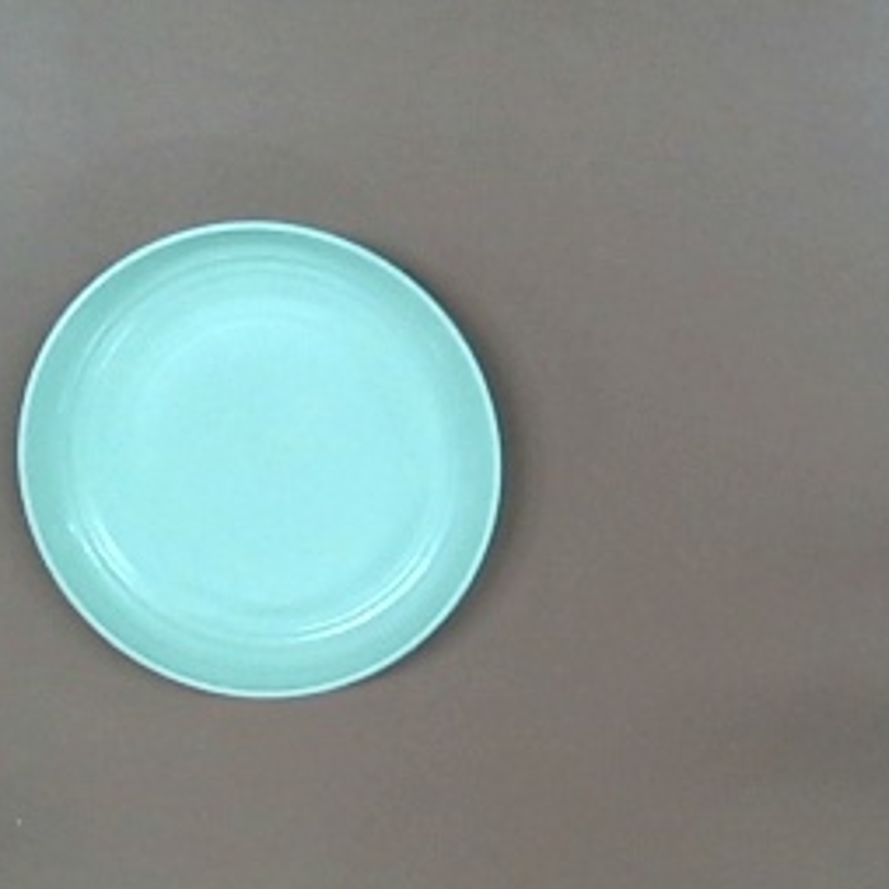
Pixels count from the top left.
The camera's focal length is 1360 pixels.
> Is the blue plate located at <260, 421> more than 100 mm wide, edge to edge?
Yes.
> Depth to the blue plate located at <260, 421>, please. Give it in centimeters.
57.2
